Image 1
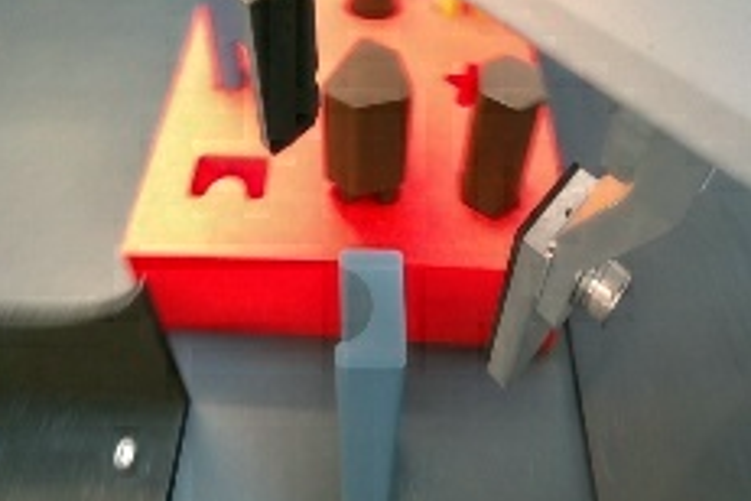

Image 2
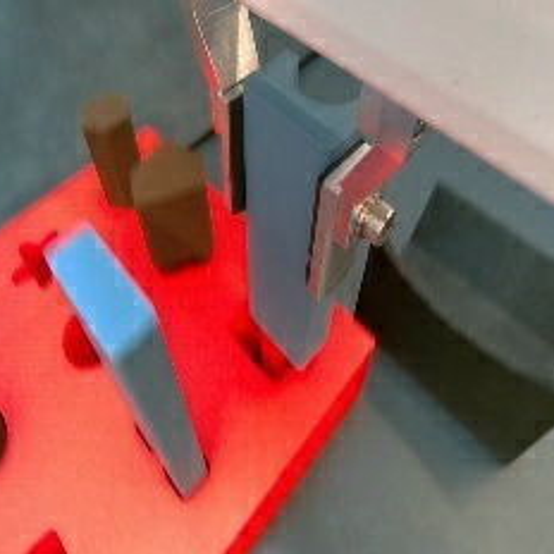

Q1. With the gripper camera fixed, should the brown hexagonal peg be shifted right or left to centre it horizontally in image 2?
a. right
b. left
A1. a

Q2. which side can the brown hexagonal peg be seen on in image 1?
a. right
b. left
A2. a

